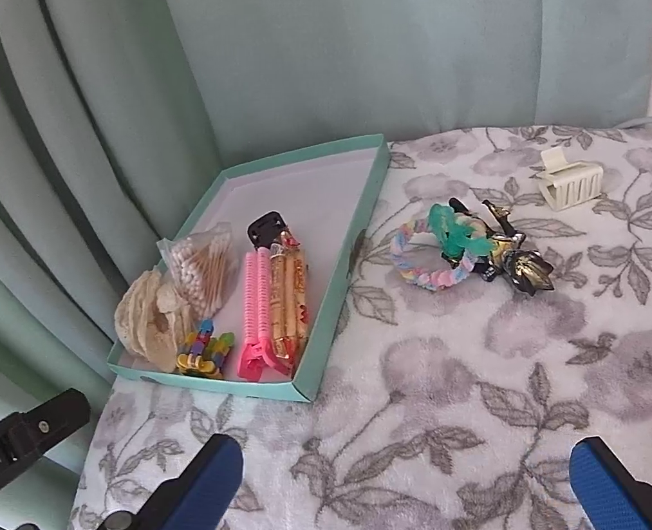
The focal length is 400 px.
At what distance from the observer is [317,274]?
34.0cm

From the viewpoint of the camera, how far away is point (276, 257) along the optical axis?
280 mm

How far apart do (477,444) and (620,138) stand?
349 millimetres

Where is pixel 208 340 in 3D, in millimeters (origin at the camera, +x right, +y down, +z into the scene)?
(-93, 56, 297)

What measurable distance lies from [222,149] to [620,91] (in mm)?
490

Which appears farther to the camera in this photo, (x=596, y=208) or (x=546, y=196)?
(x=546, y=196)

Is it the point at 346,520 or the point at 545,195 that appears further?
the point at 545,195

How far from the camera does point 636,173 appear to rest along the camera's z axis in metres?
0.277

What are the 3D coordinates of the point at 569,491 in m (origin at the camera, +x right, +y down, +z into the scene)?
(0.122, 0.114, 0.149)

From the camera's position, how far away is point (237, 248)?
0.422 meters

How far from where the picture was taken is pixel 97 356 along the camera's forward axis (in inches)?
14.62

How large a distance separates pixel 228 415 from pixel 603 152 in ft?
1.362

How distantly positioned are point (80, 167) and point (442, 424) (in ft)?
1.290

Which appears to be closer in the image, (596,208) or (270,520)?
(270,520)

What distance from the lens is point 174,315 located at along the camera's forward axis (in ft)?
1.031

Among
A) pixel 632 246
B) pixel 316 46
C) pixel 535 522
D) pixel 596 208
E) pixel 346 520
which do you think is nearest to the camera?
pixel 535 522

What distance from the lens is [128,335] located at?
345 mm

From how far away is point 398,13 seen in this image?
0.329m

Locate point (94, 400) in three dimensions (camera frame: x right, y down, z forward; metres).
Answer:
(-0.278, 0.142, 0.387)

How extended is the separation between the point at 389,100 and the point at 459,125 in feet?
0.272

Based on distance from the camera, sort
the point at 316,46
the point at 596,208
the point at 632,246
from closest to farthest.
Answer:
the point at 632,246 < the point at 596,208 < the point at 316,46

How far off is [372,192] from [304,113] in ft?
0.506

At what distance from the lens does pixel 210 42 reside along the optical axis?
39.0 cm
